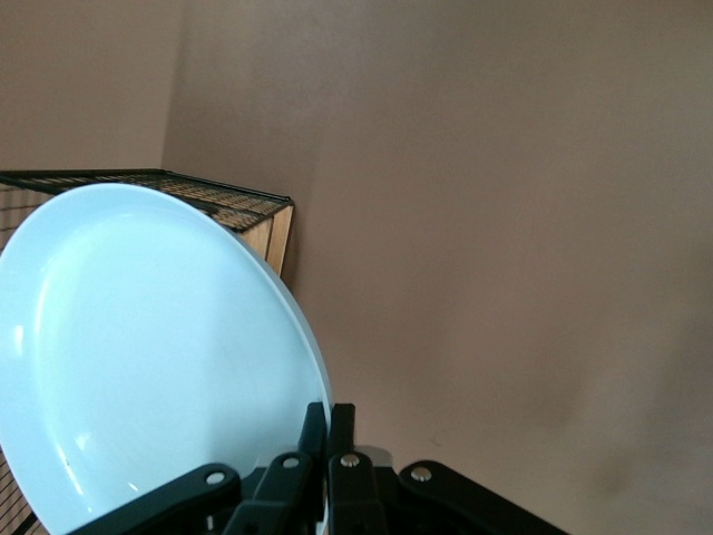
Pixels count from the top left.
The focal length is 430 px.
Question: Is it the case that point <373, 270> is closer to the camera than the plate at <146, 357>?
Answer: nope

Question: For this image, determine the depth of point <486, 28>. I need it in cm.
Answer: 46.3 centimeters

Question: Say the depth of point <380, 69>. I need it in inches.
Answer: 18.5 inches

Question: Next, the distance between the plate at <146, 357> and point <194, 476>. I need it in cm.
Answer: 8.8 centimeters

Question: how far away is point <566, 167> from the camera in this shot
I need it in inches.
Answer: 19.7 inches

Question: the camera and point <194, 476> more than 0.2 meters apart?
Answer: nope

